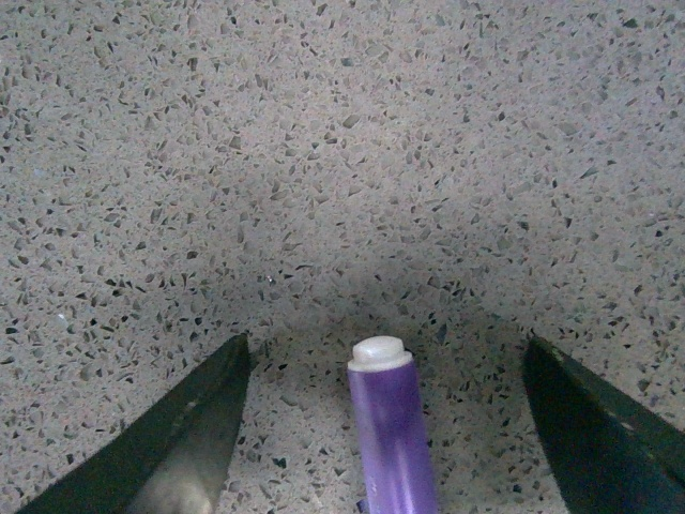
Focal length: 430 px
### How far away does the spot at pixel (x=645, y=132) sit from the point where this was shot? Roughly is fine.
11 centimeters.

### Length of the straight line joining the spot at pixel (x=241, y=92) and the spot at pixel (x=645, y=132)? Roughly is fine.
10 centimeters.

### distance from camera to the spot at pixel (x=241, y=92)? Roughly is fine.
11 centimeters.

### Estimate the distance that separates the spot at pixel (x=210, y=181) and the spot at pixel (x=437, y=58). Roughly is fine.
7 centimeters.

